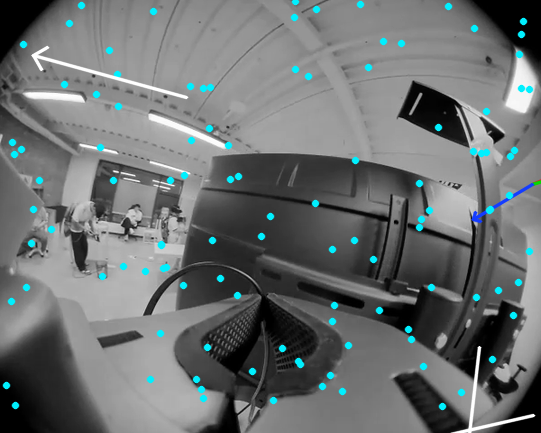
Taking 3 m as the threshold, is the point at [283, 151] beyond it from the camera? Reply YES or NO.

NO

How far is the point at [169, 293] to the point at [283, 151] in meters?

3.26 m

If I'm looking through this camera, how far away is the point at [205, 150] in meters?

2.86 m

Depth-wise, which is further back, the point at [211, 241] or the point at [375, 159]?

the point at [375, 159]

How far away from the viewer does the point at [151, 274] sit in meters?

2.09 m

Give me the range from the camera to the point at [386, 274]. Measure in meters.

0.15 m

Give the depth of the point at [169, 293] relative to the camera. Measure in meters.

1.78 m

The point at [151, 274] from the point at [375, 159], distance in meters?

4.55 m

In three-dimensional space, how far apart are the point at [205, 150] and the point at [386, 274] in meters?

3.59 m

